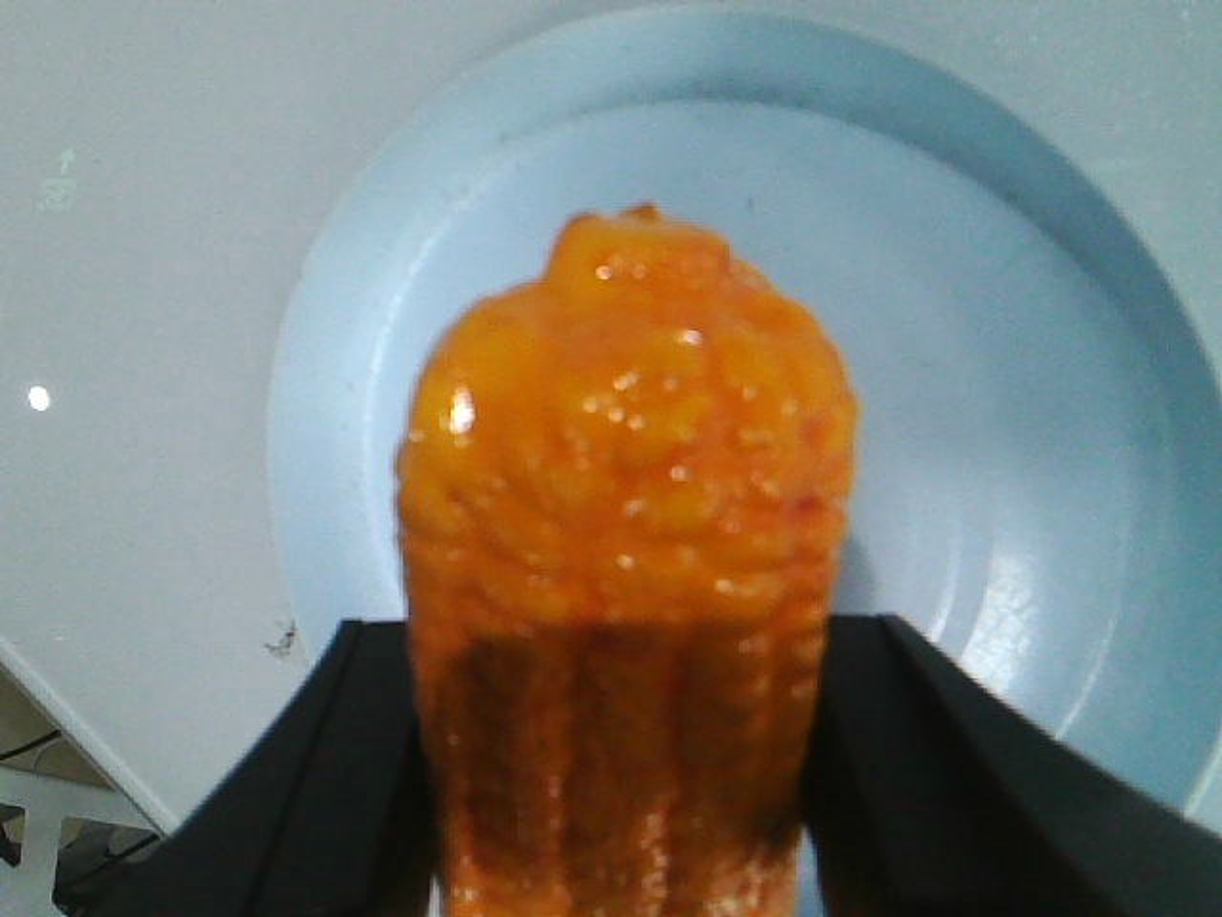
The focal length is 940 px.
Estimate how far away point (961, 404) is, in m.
0.164
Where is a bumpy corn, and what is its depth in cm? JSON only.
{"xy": [625, 457], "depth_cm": 8.0}
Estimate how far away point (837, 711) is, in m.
0.095
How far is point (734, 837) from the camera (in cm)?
9.3
